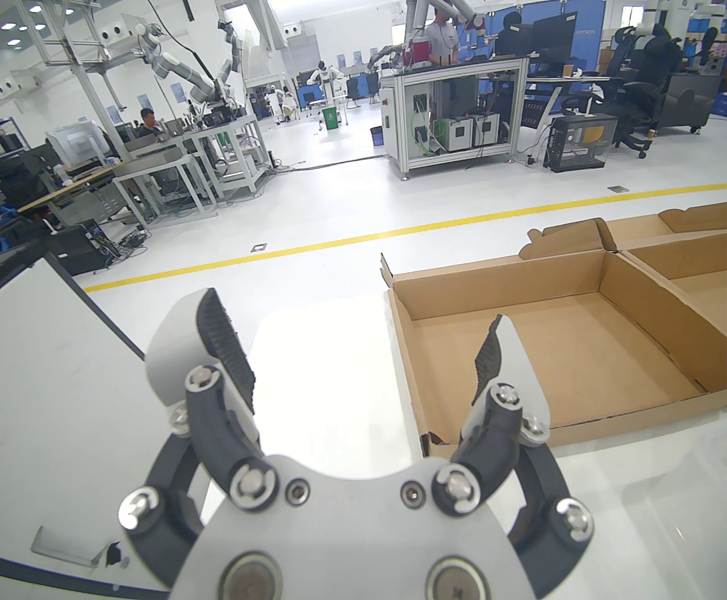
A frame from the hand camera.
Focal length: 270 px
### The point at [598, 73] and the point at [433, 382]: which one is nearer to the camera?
point at [433, 382]

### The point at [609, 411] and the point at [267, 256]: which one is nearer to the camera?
point at [609, 411]

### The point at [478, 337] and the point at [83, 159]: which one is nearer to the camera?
point at [478, 337]

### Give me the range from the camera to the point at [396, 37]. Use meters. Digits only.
5.31

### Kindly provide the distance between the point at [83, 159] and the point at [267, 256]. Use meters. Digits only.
2.74

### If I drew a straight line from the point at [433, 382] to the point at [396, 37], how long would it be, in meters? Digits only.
7.52

